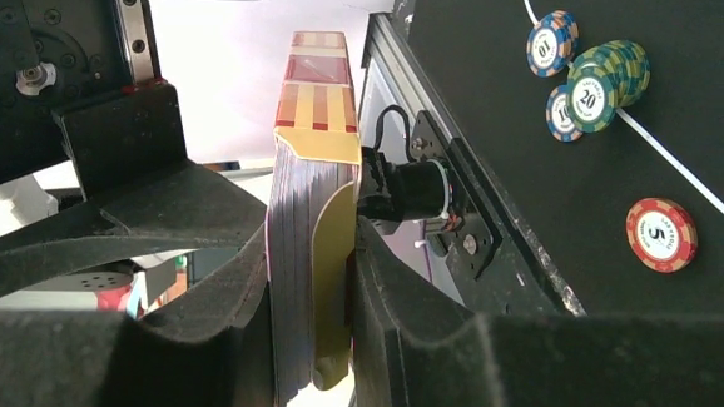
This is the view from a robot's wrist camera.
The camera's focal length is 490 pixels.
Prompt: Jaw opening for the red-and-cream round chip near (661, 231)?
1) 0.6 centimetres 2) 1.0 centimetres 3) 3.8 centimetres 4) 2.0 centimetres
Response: 3

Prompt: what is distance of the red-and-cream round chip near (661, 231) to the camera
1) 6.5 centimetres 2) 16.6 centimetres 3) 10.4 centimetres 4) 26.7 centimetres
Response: 4

